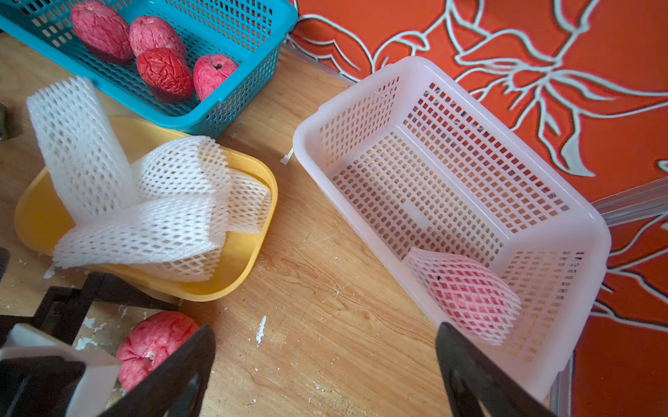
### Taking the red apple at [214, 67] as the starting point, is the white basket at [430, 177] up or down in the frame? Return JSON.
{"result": "down"}

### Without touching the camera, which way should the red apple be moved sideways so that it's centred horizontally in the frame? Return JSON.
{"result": "right"}

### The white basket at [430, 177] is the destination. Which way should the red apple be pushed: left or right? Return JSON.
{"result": "right"}

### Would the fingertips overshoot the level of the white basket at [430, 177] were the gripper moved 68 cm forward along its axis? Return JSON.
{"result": true}

